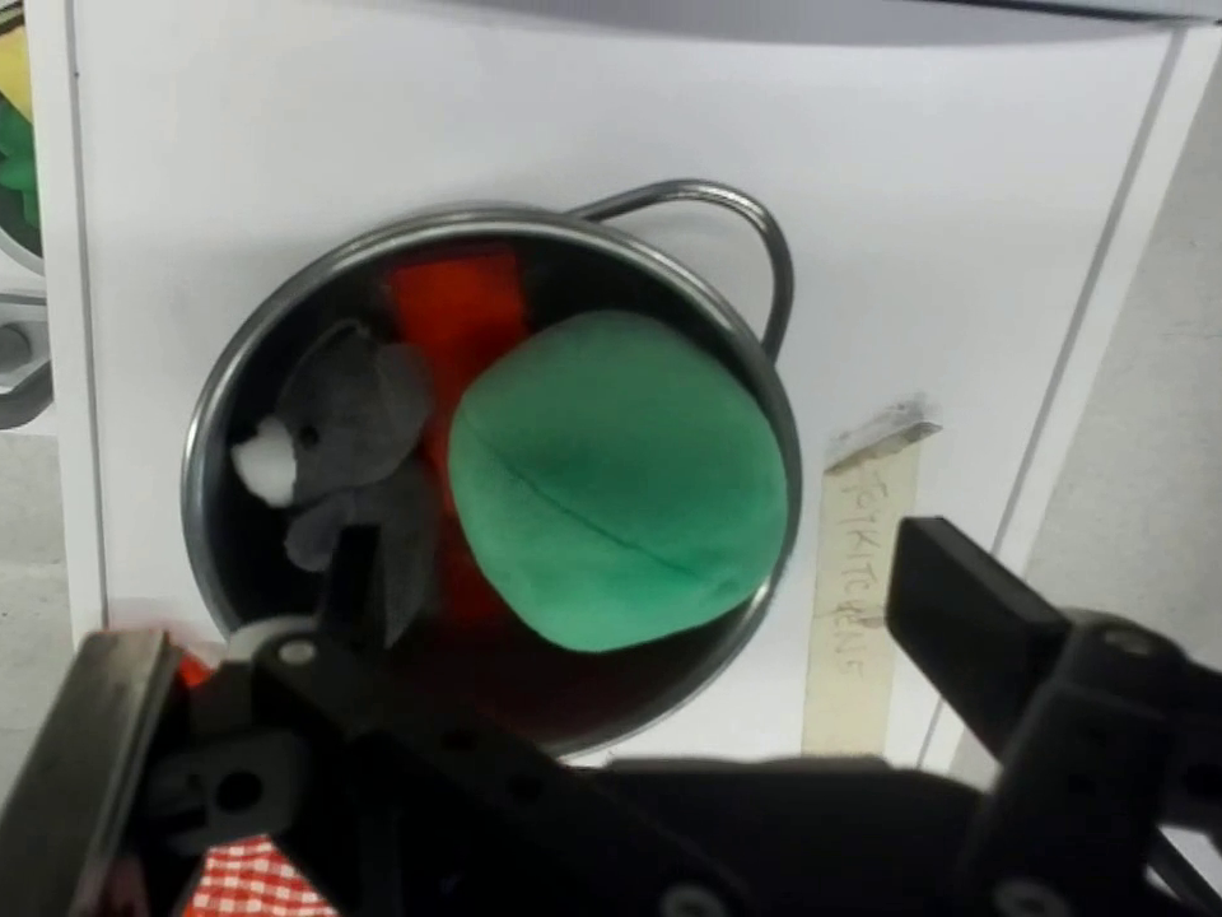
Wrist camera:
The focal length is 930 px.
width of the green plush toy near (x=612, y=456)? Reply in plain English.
Something like 5.8 cm.
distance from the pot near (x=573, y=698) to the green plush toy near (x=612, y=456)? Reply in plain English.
roughly 7.4 cm
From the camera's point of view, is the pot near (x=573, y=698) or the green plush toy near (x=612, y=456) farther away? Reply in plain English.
The pot lies farther out.
